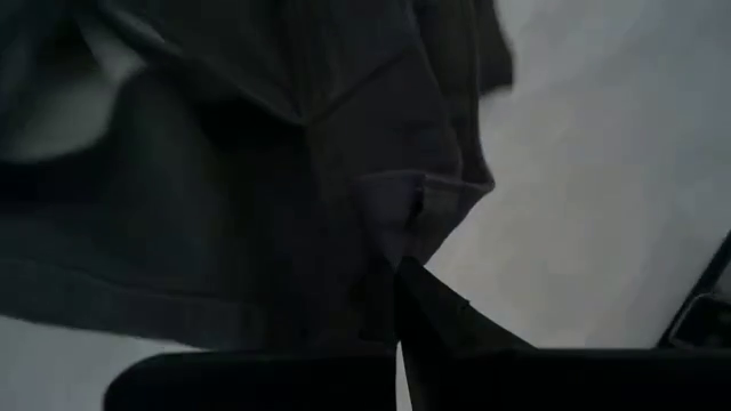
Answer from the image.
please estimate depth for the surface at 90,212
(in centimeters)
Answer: About 16.2 cm from the camera.
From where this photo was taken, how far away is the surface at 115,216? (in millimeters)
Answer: It's roughly 162 mm from the lens.
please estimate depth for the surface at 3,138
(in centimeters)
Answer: 15.6 cm from the camera.
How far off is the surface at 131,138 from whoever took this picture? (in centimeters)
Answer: About 15.9 cm from the camera.
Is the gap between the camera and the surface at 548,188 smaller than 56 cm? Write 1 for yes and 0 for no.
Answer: 1
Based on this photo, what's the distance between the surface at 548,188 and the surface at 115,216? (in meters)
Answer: About 0.244 m, straight-line.
